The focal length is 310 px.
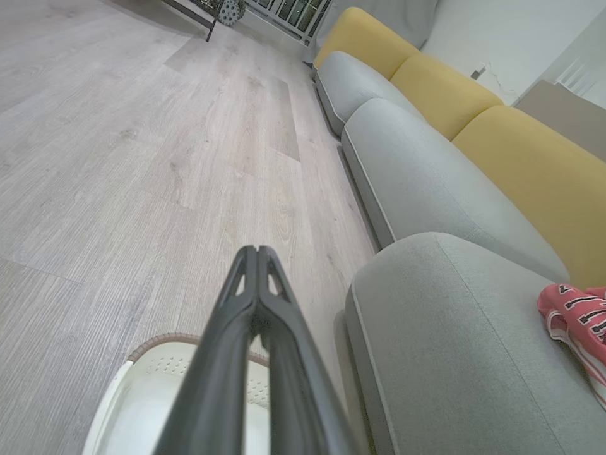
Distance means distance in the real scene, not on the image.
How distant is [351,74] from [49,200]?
6.299 feet

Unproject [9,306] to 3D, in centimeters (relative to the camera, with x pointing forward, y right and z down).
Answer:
(42.6, -46.2, 12.7)

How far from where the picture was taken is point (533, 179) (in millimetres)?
1414

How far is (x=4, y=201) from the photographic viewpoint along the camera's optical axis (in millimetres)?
525

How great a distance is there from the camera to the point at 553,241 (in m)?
1.248

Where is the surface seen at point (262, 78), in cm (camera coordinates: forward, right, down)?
(204.0, -27.5, -101.9)

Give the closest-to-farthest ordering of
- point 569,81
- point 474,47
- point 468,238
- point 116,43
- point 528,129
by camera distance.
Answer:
point 468,238 → point 116,43 → point 528,129 → point 569,81 → point 474,47

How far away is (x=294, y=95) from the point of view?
84.42 inches

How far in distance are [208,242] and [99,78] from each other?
78.4 cm

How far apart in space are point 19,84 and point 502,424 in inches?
51.01

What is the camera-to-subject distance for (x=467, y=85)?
198.1 cm

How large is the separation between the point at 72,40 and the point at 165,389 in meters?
1.359

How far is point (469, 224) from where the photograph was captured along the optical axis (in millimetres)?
928

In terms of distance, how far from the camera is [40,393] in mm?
384

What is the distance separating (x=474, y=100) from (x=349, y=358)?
1783 millimetres

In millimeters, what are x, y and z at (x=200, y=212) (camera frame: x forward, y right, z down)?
(816, -282, -43)

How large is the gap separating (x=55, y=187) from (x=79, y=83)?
1.731ft

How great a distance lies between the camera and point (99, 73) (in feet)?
3.298

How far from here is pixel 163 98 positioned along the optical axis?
1130 millimetres

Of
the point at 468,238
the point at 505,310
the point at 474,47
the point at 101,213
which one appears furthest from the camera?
the point at 474,47

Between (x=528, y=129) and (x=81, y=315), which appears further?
(x=528, y=129)

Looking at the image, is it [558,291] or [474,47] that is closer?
[558,291]

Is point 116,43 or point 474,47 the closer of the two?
point 116,43
